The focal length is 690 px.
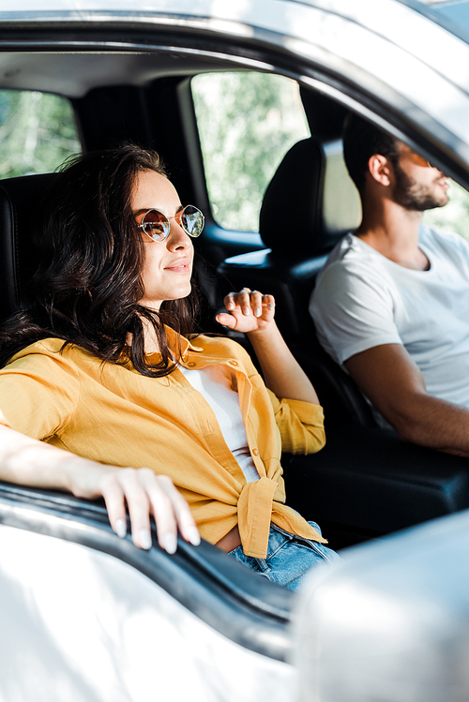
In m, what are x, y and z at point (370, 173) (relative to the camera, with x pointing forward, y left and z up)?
(2.21, -0.44, 0.57)

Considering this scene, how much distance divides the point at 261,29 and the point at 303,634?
677 mm

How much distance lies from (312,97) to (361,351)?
114 centimetres

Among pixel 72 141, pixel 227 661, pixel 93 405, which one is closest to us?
pixel 227 661

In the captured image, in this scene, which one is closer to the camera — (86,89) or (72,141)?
(86,89)

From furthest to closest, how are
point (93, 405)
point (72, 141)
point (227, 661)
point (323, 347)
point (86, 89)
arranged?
point (72, 141) → point (86, 89) → point (323, 347) → point (93, 405) → point (227, 661)

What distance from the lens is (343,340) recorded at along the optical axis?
2086mm

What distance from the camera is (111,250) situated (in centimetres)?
153

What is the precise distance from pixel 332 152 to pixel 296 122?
19.5ft

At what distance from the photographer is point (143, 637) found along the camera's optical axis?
82 centimetres

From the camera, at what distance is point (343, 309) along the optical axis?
2.10m

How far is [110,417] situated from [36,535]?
46 centimetres

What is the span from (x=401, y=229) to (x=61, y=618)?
5.61 ft

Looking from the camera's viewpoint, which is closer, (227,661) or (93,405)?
(227,661)

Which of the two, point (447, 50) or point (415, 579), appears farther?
point (447, 50)

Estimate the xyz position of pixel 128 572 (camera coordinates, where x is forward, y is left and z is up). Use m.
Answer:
(0.84, 0.13, -0.27)

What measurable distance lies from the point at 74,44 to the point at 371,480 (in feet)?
3.89

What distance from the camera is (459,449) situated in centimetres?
176

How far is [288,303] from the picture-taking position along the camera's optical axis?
90.9 inches

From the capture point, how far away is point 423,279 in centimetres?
222

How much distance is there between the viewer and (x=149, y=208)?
161 centimetres

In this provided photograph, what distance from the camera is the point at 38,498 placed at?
96 cm

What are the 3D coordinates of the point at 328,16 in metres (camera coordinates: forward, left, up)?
(0.81, -0.11, 0.39)
